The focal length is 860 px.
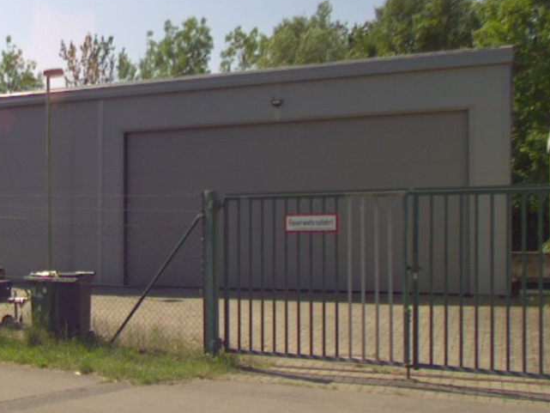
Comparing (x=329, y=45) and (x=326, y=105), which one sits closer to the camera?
(x=326, y=105)

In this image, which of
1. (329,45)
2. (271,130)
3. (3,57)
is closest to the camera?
(271,130)

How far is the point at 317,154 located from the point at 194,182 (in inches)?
104

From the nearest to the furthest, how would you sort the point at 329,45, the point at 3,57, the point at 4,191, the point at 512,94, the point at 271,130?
the point at 512,94 → the point at 271,130 → the point at 4,191 → the point at 329,45 → the point at 3,57

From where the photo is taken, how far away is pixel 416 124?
17772mm

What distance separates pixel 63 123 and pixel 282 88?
5.05 meters

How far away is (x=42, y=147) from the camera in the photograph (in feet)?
64.0

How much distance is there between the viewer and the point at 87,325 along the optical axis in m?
10.6

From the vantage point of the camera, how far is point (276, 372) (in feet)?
31.5

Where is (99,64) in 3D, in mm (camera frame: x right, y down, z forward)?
(-12650, -10121, 61845)

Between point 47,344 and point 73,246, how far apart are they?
29.3 feet

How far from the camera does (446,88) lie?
17.5m

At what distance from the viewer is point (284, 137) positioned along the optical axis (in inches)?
722

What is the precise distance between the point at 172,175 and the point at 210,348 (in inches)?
368

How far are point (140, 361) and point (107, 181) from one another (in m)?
9.92

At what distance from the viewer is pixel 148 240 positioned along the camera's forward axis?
18.9m

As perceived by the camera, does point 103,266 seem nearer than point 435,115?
No

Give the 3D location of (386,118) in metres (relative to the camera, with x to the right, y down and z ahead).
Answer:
(2.06, -1.67, 17.92)

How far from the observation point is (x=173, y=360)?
9550mm

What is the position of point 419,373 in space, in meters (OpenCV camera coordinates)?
(1.49, 1.76, 9.96)

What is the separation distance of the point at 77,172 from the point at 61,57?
4333 cm

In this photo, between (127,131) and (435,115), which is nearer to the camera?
(435,115)

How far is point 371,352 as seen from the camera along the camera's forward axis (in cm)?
1114
